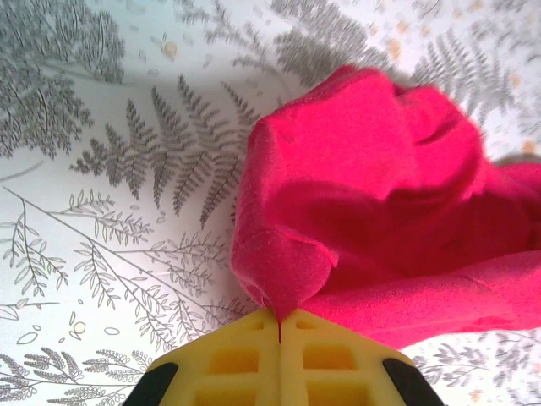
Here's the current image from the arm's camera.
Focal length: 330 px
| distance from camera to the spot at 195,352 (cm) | 7 |
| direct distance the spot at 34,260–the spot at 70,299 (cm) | 3 |
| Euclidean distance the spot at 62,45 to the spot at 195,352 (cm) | 21 |
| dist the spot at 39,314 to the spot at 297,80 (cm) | 23 |
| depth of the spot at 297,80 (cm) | 26 |
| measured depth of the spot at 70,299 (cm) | 18 |
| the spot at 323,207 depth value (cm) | 21 |
